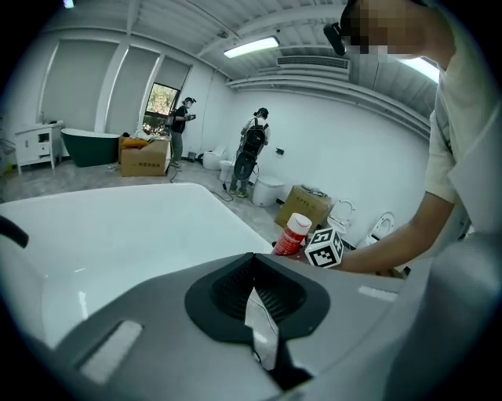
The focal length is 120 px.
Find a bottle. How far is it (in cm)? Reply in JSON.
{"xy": [299, 225], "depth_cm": 27.9}
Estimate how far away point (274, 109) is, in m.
2.111
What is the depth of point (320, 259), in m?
0.241
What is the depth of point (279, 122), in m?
2.122
